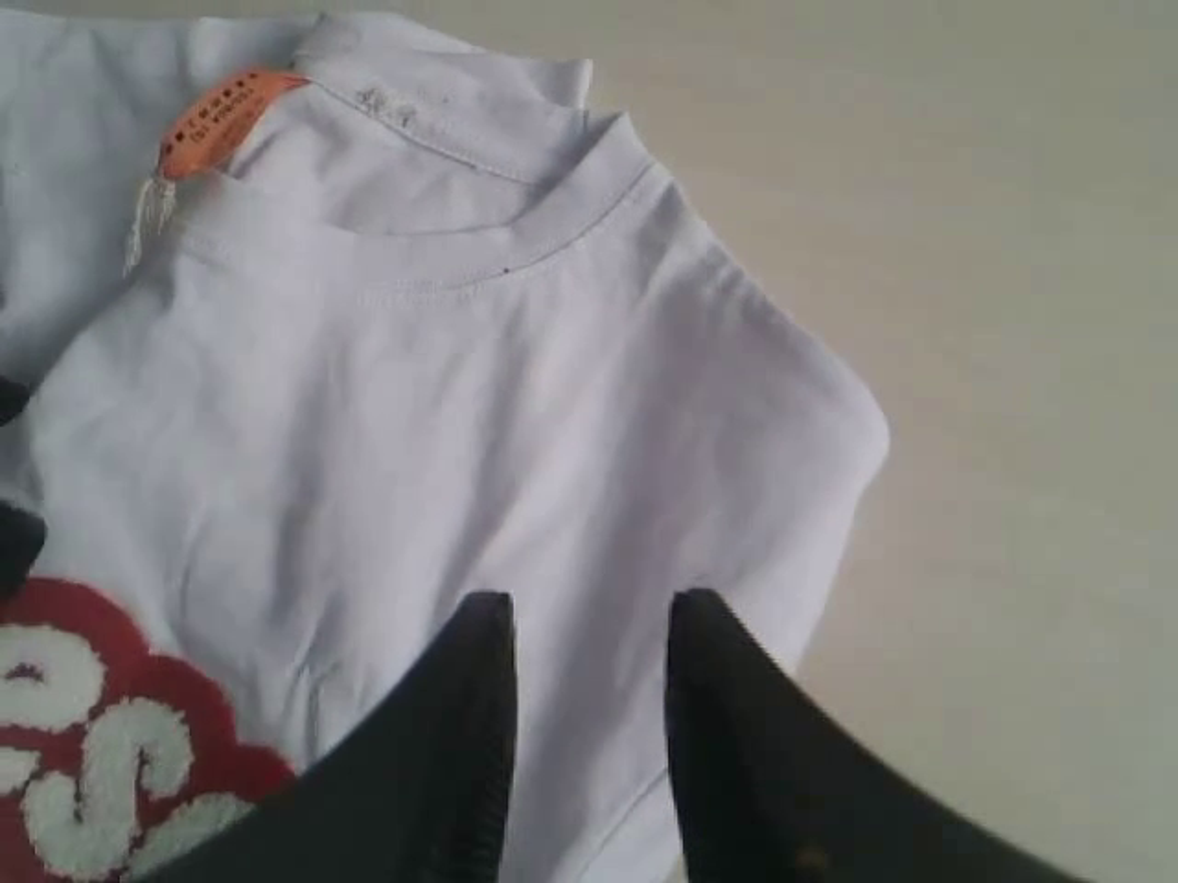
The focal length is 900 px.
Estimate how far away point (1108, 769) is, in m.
0.236
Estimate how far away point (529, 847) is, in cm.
24.2
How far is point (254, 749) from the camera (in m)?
0.247
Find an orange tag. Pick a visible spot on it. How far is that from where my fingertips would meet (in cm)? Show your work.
Where the fingertips would meet: at (598, 660), depth ≈ 12.0 cm
Orange tag: at (214, 127), depth ≈ 29.5 cm
Ahead = object depth - fingertip depth = 29.5 - 12.0 = 17.5 cm
Right of the fingertips ≈ -12.1 cm
Down from the fingertips ≈ -12.3 cm
Straight-line distance = √(ahead² + right² + down²) = √(17.5² + (-12.1)² + (-12.3)²) = 24.6 cm
